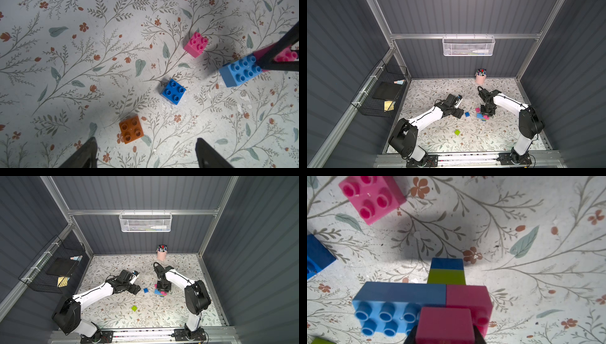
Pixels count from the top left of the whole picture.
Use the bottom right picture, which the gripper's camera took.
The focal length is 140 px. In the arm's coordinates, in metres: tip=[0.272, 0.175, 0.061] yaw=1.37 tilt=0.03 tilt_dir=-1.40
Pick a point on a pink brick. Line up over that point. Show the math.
Pink brick: at (445, 325)
Going straight down, the gripper lands at: (447, 332)
Gap right in the picture: about -0.001 m
Gap up in the picture: about 0.018 m
Picture right, in the arm's axes = (cos(yaw), sin(yaw)) = (cos(1.37), sin(1.37)) = (0.199, 0.980)
Picture up, in the arm's axes = (-sin(yaw), cos(yaw)) = (-0.980, 0.199)
Move = gap right * picture right + gap up * picture up = -0.001 * (0.199, 0.980) + 0.018 * (-0.980, 0.199) = (-0.018, 0.003) m
Target = tip + move = (0.272, 0.175) + (-0.018, 0.003) = (0.254, 0.178) m
Length of the move = sqrt((-0.018)^2 + 0.003^2) = 0.018 m
Already lined up (within 0.02 m)? 0.018 < 0.02, so yes
